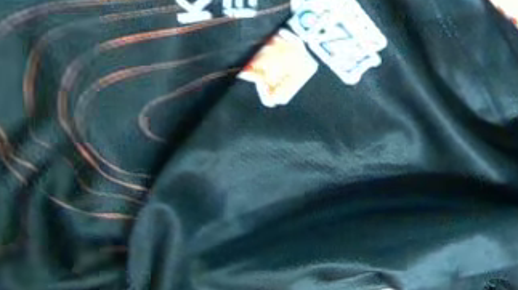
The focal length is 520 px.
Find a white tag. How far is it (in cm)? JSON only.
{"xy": [331, 24], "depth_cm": 20.2}
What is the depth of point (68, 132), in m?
0.204
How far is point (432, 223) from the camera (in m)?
0.226
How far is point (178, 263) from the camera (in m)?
0.217
